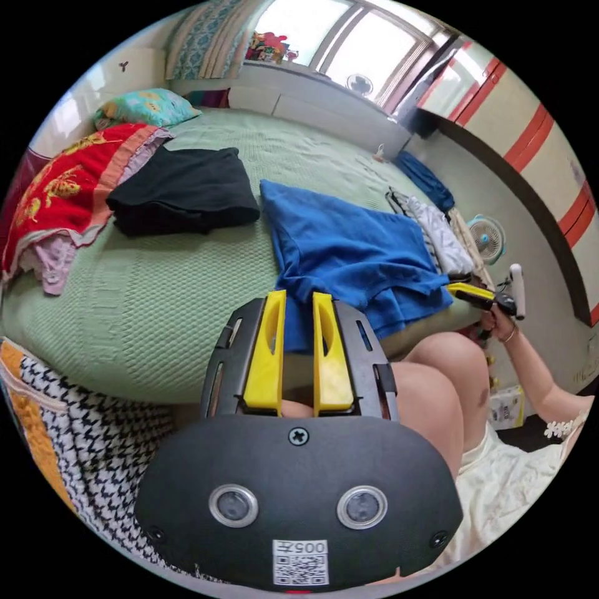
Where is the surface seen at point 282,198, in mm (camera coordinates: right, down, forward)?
(-42, -228, 337)

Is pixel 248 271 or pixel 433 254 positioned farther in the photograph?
pixel 433 254

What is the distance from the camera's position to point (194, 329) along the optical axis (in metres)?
0.231

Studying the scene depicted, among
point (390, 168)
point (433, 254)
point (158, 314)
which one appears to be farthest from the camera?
point (390, 168)

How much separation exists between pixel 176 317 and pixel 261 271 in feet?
0.540

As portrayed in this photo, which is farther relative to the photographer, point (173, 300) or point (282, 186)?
point (282, 186)

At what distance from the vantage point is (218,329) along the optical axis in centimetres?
24.5

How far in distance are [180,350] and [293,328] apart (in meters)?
0.179

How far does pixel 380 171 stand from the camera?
3.406 ft

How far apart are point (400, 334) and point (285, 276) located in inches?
12.51

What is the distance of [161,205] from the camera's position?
0.714 ft

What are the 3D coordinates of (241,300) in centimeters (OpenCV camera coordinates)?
(-9.9, -0.6, 27.4)

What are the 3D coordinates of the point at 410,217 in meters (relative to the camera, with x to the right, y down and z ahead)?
(0.454, -0.361, 0.593)

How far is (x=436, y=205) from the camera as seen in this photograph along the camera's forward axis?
1.327m

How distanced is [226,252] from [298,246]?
5.30 inches

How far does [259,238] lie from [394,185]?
121.8cm

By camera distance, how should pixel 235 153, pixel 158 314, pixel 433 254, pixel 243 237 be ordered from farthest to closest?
pixel 433 254, pixel 235 153, pixel 243 237, pixel 158 314

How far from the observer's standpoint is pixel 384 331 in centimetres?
35.2

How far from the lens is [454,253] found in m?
0.578

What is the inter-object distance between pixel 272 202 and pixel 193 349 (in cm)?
30.7

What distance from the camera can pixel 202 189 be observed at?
0.297 metres

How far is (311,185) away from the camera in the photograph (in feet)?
1.587

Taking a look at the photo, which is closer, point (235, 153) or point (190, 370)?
point (190, 370)
